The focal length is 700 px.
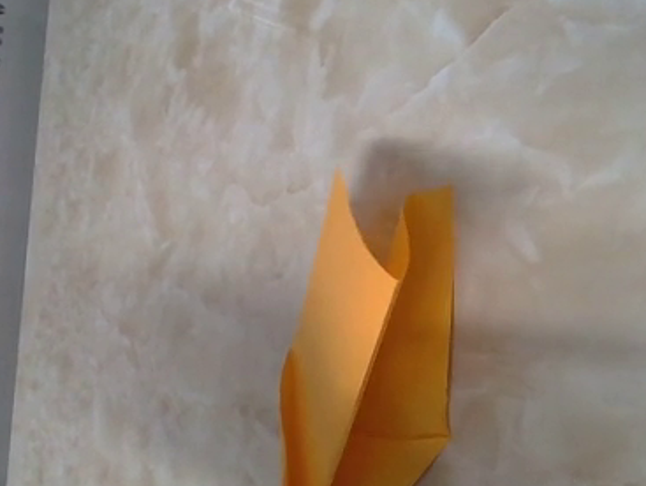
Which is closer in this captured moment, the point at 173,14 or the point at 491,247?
the point at 491,247

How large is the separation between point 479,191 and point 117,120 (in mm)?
389

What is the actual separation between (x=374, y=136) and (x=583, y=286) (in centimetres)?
12.5

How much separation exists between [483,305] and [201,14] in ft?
1.000

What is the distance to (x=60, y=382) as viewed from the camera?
2.012ft

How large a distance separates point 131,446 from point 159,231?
15.3 centimetres

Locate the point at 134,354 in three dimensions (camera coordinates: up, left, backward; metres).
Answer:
(-0.080, 0.135, -0.489)

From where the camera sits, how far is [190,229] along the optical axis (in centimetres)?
44.1

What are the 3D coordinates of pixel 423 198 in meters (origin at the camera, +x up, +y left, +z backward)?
(0.018, -0.040, -0.280)

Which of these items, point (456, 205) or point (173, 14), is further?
point (173, 14)

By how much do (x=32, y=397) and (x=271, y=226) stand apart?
0.438 m

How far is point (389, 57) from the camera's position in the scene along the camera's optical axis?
310mm

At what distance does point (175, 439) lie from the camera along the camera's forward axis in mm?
427

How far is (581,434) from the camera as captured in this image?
0.701ft

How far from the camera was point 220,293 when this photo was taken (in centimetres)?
40.1

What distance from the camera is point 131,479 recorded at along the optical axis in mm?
472

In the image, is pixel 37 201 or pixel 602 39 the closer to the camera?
pixel 602 39

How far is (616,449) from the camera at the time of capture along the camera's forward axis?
0.669 ft

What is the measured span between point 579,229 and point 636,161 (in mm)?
27

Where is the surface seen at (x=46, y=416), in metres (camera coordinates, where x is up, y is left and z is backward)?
(-0.163, 0.260, -0.636)

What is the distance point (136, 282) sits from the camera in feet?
1.642

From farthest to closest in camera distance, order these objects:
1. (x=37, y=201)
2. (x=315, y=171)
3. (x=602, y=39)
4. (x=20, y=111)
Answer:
(x=20, y=111) → (x=37, y=201) → (x=315, y=171) → (x=602, y=39)

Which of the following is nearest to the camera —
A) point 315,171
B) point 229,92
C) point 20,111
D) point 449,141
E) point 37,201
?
point 449,141
